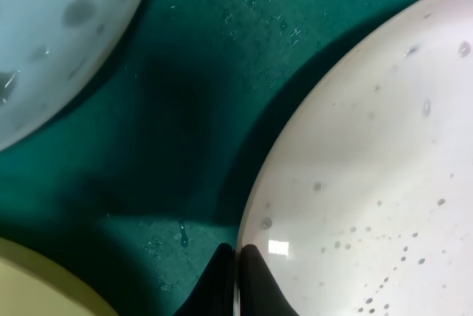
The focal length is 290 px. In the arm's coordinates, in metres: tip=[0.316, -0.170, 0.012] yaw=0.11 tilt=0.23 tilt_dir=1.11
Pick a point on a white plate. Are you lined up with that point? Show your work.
White plate: pixel (396, 174)
Spot straight below the gripper: (230, 235)
Gap right in the image ≈ 0.062 m
Gap up in the image ≈ 0.023 m
Image right, in the arm's axes = (cos(yaw), sin(yaw)) = (cos(0.11), sin(0.11)) = (0.994, 0.110)
Image up, in the arm's axes = (-sin(yaw), cos(yaw)) = (-0.110, 0.994)
Move = gap right × image right + gap up × image up = 0.062 × (0.994, 0.110) + 0.023 × (-0.110, 0.994) = (0.059, 0.030) m
Target = tip + move = (0.316, -0.170) + (0.059, 0.030) = (0.375, -0.140) m
Distance to move = √(0.059² + 0.030²) = 0.066 m
Lined up (within 0.02 m)? 0.066 ≥ 0.02, so no
